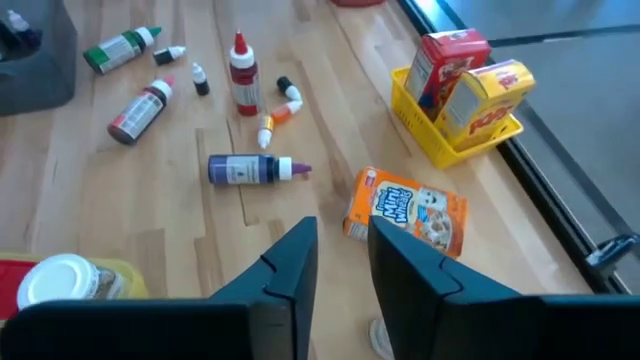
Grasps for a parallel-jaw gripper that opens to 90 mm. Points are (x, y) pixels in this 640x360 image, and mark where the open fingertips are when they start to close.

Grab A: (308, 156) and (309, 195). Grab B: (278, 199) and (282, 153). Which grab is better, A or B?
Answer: B

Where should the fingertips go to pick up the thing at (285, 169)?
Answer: [[233, 152], [236, 202]]

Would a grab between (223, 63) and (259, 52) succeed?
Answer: Yes

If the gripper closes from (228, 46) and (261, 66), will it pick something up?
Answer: Yes

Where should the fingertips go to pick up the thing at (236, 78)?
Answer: [[221, 67], [262, 50]]

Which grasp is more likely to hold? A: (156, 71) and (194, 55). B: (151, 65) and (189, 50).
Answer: B

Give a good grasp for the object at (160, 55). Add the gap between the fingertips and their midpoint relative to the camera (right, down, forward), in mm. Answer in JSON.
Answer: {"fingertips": [[141, 66], [198, 49]], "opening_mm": 89, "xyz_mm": [-227, -184, 500]}

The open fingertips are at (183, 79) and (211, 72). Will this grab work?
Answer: No

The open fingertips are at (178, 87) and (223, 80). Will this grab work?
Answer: Yes

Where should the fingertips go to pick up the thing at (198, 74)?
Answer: [[191, 87], [211, 82]]

